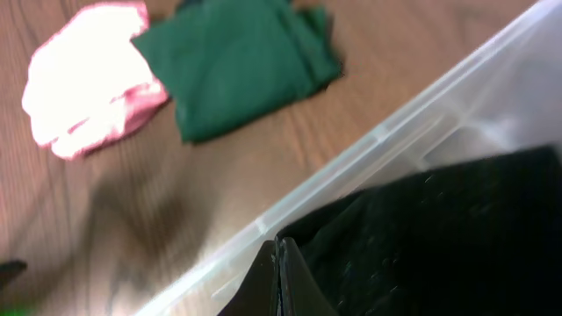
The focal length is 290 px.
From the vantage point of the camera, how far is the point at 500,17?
0.31 m

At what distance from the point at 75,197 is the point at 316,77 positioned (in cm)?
30.4

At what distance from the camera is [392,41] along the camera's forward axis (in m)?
0.33

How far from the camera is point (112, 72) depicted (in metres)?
0.32

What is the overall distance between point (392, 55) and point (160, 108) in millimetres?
279

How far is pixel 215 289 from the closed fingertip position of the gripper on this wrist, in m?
0.20

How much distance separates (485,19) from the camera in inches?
12.43

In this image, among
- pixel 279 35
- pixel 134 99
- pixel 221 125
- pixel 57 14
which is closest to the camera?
pixel 279 35

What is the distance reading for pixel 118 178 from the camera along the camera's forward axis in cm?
32.5

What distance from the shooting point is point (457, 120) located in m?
0.28

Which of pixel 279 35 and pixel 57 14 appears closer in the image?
pixel 279 35

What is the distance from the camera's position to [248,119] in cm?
29.9

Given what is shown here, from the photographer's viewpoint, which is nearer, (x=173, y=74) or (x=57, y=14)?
(x=173, y=74)

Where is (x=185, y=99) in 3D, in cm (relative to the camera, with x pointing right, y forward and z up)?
(-9.3, 28.7, 5.8)

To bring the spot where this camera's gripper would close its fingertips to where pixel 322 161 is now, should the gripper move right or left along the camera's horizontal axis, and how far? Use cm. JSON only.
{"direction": "right", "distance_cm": 4.5}

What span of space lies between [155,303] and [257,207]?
0.13 metres

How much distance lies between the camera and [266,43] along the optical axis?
0.888 ft

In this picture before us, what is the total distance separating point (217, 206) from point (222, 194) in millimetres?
14

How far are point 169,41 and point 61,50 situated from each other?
162mm

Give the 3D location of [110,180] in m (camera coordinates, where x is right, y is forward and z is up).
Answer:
(-0.194, 0.326, -0.027)

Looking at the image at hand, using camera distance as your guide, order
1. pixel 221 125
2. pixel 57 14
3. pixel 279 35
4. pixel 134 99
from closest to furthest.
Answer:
pixel 279 35
pixel 221 125
pixel 134 99
pixel 57 14

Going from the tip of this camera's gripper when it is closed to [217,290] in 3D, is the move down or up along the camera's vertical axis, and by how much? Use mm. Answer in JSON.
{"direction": "down", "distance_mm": 91}

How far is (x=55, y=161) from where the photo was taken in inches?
13.70

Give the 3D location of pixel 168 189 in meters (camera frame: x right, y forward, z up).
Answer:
(-0.120, 0.311, -0.035)

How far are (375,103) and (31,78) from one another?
392 millimetres

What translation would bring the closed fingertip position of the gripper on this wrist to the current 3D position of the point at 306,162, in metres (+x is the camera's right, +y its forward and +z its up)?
(0.029, 0.200, 0.029)
